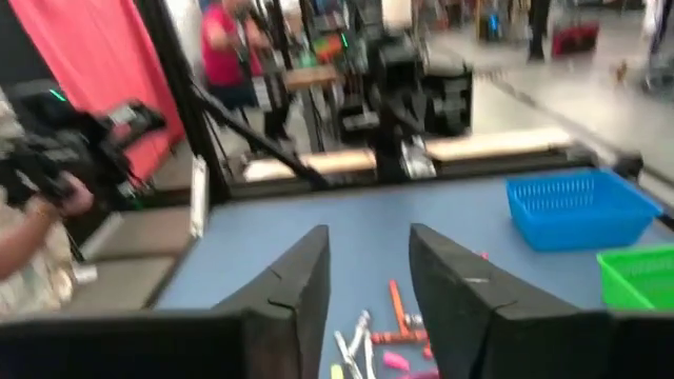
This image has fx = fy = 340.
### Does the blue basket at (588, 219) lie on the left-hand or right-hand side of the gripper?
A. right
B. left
A

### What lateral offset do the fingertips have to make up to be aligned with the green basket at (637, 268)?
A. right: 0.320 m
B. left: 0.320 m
A

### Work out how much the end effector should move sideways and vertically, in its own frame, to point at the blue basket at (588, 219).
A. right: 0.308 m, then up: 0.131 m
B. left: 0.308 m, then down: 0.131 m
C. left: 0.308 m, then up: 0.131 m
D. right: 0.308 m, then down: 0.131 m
D

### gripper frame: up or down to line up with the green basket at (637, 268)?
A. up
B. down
B

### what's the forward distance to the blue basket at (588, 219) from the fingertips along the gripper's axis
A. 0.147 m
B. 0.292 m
B

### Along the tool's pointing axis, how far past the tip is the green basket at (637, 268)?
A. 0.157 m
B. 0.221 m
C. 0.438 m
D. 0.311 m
B

